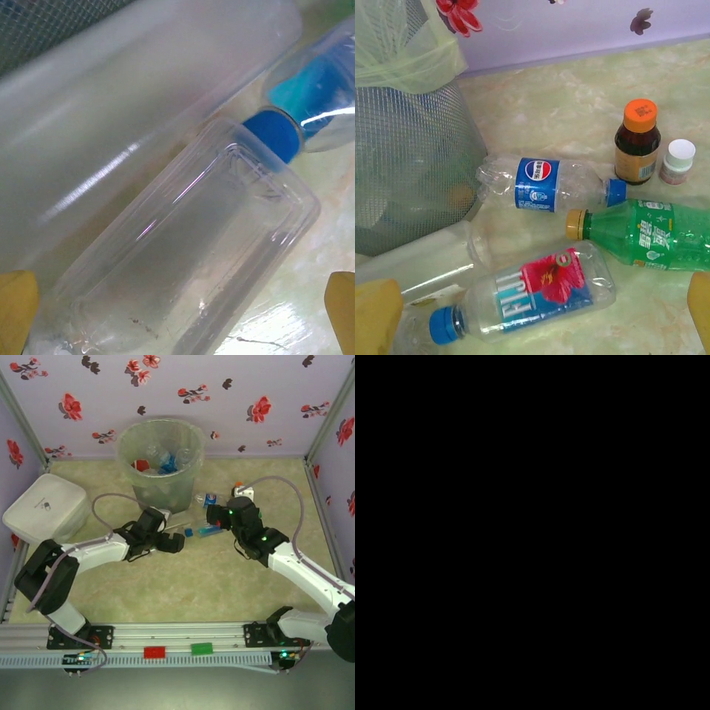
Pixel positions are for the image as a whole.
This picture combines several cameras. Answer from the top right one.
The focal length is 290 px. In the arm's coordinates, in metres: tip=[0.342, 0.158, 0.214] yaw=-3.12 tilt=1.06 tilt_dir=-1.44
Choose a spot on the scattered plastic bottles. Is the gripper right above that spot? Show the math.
Scattered plastic bottles: at (544, 292)
Going straight down, the gripper lands at: (589, 345)
Gap right in the picture ~ -0.029 m
Gap up in the picture ~ 0.035 m
Picture right, in the arm's axes = (cos(yaw), sin(yaw)) = (cos(-3.12), sin(-3.12)) = (-1.000, -0.022)
Picture up, in the arm's axes = (-sin(yaw), cos(yaw)) = (0.022, -1.000)
Move = gap right * picture right + gap up * picture up = -0.029 * (-1.000, -0.022) + 0.035 * (0.022, -1.000) = (0.030, -0.034) m
Goal = tip + move = (0.342, 0.158) + (0.030, -0.034) = (0.372, 0.124) m
Length of the move = sqrt(0.030**2 + (-0.034)**2) = 0.045 m
Lined up (within 0.02 m)? 0.045 >= 0.02, so no
